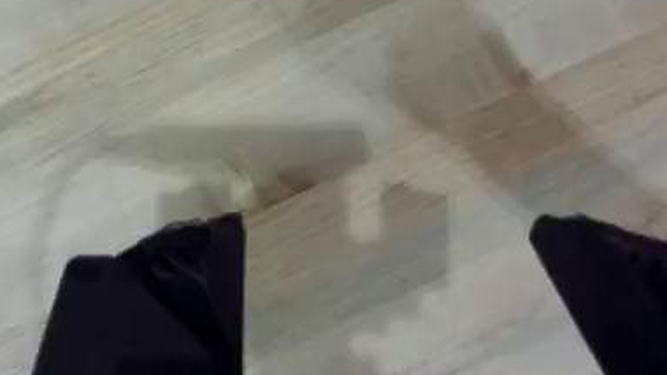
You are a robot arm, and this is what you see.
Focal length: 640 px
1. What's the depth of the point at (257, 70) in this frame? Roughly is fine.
roughly 43 cm
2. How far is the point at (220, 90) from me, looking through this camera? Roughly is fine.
roughly 42 cm
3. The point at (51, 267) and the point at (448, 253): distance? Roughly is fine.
roughly 27 cm
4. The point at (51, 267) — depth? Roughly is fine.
roughly 40 cm
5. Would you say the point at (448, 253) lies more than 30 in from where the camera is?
no
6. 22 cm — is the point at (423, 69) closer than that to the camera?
no
